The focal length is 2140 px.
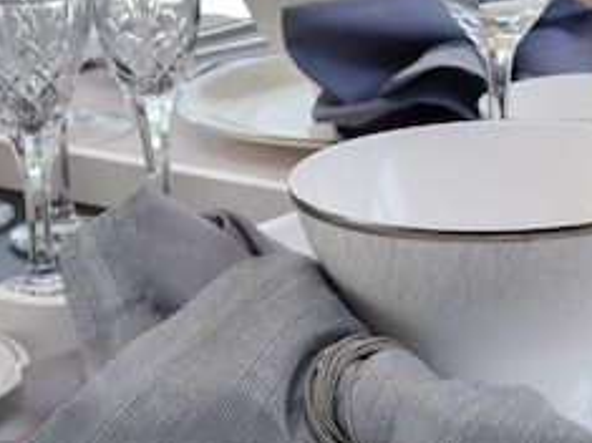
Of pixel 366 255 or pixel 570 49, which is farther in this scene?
pixel 570 49

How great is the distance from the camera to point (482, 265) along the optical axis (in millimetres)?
778

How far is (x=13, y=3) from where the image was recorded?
0.98 metres

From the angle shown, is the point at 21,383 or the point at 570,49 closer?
the point at 21,383

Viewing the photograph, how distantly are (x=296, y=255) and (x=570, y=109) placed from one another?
0.31 metres

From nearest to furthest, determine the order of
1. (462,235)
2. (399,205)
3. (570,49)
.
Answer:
(462,235) < (399,205) < (570,49)

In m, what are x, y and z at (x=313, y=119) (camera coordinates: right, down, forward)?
(0.01, -0.06, 1.24)

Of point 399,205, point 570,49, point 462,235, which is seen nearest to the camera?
point 462,235

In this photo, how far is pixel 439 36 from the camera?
1.23 m

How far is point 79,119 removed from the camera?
1.35 meters

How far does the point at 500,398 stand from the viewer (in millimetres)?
759

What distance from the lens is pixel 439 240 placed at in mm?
775

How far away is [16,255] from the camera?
1112 millimetres

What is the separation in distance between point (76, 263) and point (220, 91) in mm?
449

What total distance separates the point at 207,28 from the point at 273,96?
25 cm

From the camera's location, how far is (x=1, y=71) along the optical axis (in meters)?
0.99

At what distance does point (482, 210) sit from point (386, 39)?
32cm

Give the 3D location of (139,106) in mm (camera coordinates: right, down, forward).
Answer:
(-75, -55, 1032)

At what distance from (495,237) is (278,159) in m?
0.47

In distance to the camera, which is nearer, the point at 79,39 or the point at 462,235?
the point at 462,235

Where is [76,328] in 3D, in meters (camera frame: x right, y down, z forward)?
(-0.09, 0.04, 0.89)

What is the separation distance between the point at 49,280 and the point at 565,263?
0.33 metres

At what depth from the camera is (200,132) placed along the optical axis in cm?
130
